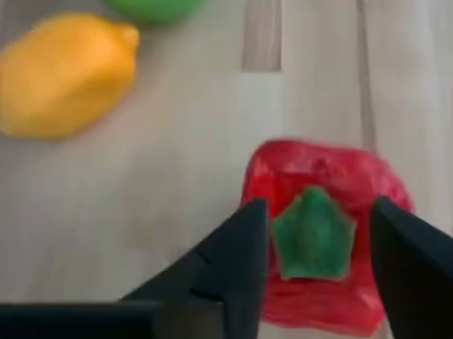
sideways and up-down end effector shift to the red pepper located at (x=322, y=305) ... left 0 cm, down 3 cm
distance from camera to the red pepper located at (x=322, y=305) ... 12 cm
